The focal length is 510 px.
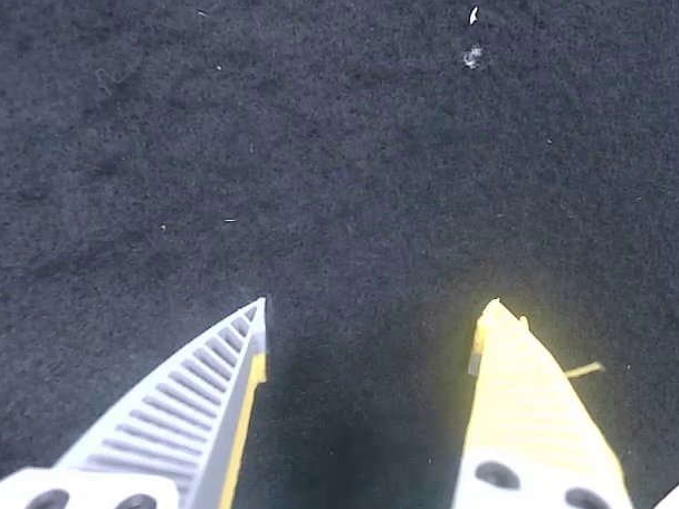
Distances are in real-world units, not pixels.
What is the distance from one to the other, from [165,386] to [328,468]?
7.9 cm

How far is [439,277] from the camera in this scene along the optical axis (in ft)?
0.58

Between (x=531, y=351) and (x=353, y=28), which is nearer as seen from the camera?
(x=531, y=351)

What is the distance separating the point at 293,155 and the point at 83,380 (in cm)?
9.2

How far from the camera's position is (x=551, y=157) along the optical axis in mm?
198

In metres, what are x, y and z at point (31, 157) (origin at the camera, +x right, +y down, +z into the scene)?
(-0.089, -0.028, 0.145)

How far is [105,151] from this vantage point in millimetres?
151

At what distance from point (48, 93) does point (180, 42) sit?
0.140 ft

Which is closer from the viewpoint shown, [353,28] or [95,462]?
[95,462]

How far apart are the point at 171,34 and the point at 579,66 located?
0.519 ft

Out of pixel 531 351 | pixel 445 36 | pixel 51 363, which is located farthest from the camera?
pixel 445 36

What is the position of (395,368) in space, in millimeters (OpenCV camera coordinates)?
(19, 38, 170)

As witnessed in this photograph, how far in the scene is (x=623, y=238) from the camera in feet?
0.66

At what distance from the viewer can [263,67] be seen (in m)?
0.17

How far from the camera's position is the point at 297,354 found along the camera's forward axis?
16.1 cm

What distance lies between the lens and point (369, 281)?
0.17 meters

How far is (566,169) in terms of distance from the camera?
0.20 meters

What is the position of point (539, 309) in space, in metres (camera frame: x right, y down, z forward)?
(0.073, 0.020, 0.188)

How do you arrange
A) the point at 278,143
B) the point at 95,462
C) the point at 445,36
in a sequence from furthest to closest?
the point at 445,36, the point at 278,143, the point at 95,462

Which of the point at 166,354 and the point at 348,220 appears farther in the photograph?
the point at 348,220

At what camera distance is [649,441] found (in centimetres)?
19.5

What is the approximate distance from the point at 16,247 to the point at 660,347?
8.91 inches
